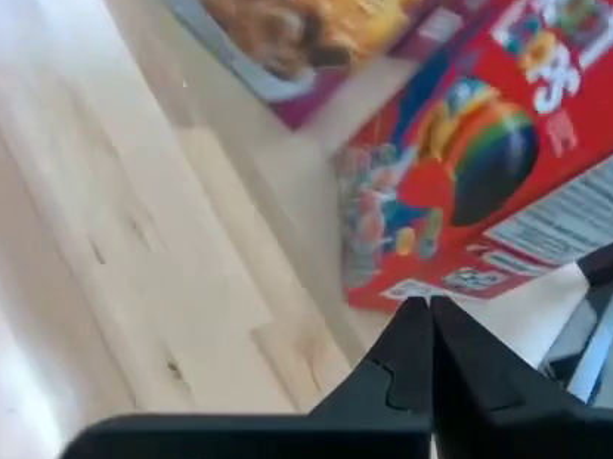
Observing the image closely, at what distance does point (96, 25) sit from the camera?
352mm

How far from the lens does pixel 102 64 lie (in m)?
0.340

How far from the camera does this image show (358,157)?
0.180 metres

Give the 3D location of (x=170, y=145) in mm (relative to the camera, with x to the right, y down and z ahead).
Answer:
(-90, -57, 341)

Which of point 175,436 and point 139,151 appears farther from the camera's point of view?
point 139,151

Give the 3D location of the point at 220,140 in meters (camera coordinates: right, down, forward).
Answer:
(-0.030, -0.032, 0.179)

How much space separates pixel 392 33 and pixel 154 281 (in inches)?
7.91

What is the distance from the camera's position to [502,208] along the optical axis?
13.2 centimetres

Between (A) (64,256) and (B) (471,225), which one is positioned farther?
(A) (64,256)

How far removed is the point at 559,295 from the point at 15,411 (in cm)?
28.2

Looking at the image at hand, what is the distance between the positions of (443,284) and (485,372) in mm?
95

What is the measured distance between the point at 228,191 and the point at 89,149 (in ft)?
0.291

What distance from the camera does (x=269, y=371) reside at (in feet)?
1.000

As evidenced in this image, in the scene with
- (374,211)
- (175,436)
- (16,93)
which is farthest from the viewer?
(16,93)

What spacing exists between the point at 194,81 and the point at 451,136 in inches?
3.77

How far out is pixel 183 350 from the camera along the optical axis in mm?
282

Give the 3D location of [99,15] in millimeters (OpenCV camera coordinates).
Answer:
(-142, -149, 358)

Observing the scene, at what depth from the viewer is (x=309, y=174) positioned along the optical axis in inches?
7.33

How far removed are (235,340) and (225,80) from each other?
0.171 m

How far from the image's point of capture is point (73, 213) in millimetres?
284

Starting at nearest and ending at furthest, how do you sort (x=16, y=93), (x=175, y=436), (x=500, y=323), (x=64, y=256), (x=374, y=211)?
(x=175, y=436) → (x=374, y=211) → (x=500, y=323) → (x=64, y=256) → (x=16, y=93)

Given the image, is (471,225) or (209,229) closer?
(471,225)

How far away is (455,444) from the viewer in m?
0.073
